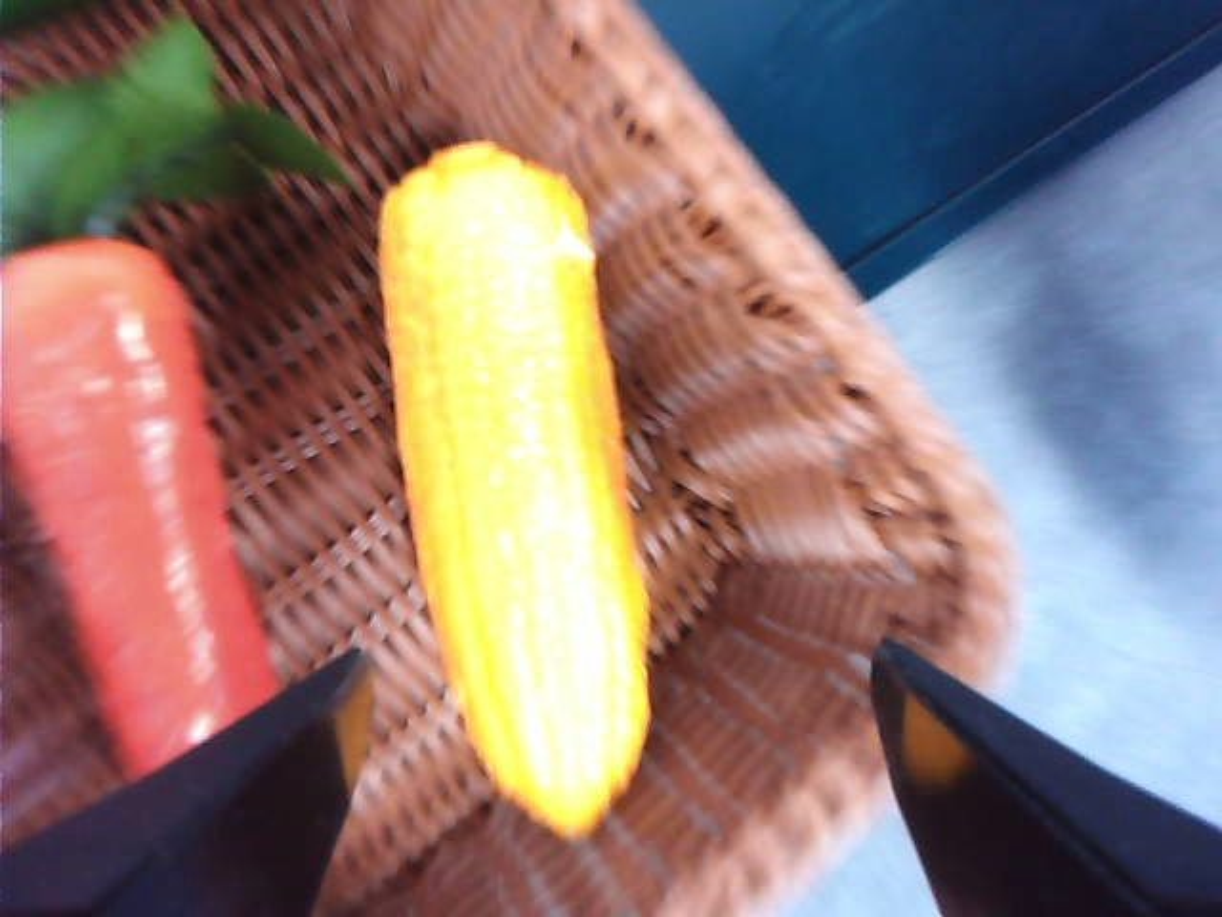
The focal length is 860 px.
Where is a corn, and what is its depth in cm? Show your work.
Pixel: (510, 478)
Opposite edges: (464, 143), (572, 836)
Apparent size = sqrt((572 - 464)^2 + (836 - 143)^2) = 701 px
Actual size: about 13.9 cm
Depth = focal length * actual size / apparent size = 860 * 13.9 / 701 = 17.1 cm
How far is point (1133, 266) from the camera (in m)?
0.254
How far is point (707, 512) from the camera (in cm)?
21.4
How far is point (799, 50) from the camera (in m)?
0.238
